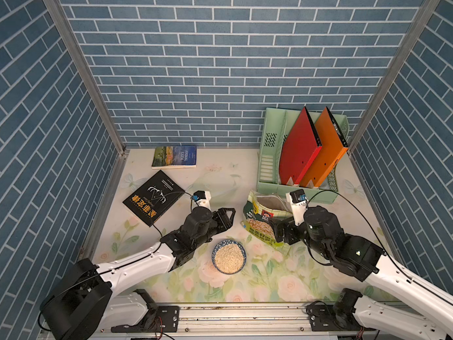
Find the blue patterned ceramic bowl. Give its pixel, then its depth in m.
(229, 257), 0.810 m
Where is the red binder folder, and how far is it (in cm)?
(304, 139), 82.9 cm
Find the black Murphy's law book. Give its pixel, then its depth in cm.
(150, 201), 98.7 cm
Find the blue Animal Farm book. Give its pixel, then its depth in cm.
(164, 156), 118.4 cm
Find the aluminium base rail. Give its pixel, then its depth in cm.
(206, 332), 73.3 cm
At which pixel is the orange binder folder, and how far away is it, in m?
(332, 140), 0.851 m
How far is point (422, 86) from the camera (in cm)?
81.7
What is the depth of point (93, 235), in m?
0.979
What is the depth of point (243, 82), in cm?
99.0
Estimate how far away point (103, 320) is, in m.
0.490
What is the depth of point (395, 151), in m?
0.948
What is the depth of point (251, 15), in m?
0.803
